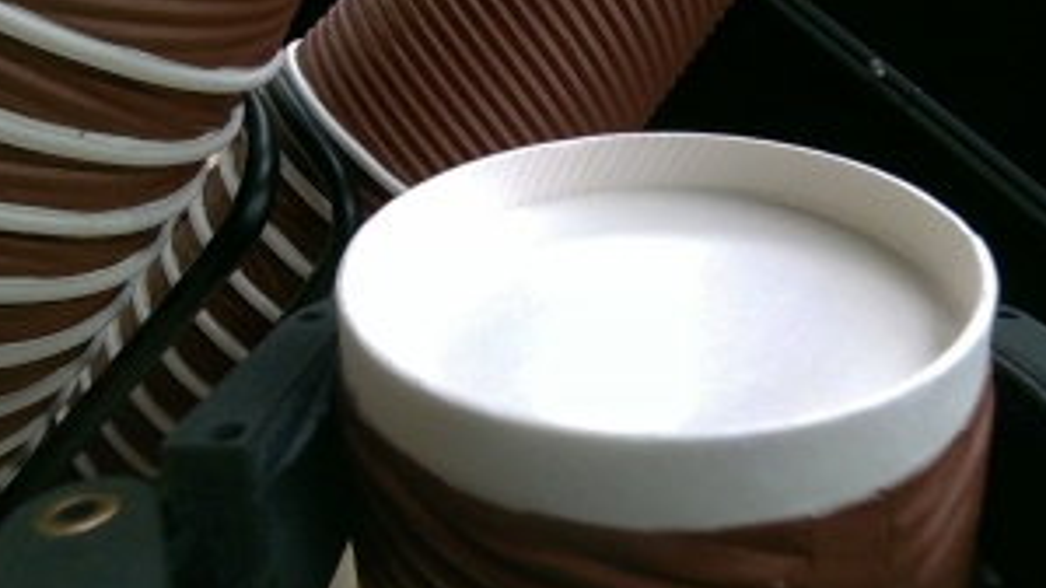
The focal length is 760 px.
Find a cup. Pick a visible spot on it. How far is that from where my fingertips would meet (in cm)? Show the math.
Where the fingertips would meet: pixel (639, 341), depth ≈ 11.4 cm
Cup: pixel (662, 316), depth ≈ 8.1 cm
Forward = object depth - fingertip depth = 8.1 - 11.4 = -3.3 cm
Right of the fingertips ≈ 0.0 cm
Down from the fingertips ≈ -0.5 cm
Distance = sqrt(forward^2 + right^2 + down^2) = sqrt((-3.3)^2 + 0.0^2 + (-0.5)^2) = 3.3 cm
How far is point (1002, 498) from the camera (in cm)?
8.2
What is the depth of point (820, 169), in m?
0.095
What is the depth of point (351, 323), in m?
0.072
